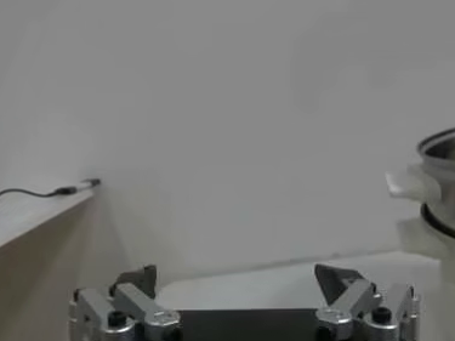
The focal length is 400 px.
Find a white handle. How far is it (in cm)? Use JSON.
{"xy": [413, 186], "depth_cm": 39.5}
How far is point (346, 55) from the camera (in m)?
0.648
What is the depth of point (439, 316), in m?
0.490
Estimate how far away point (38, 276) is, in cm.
81.9
